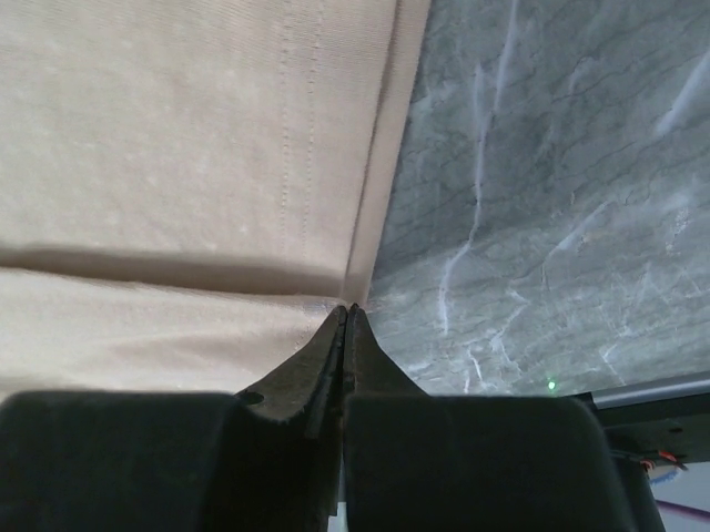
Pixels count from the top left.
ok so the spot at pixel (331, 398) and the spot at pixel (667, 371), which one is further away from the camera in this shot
spot at pixel (667, 371)
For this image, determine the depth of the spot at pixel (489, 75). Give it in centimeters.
10.0
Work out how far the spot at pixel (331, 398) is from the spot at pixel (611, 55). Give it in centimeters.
9.4
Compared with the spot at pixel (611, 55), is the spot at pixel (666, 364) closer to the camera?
No.
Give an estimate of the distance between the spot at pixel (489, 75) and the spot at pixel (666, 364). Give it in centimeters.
16.1
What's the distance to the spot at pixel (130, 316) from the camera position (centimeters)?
18.1
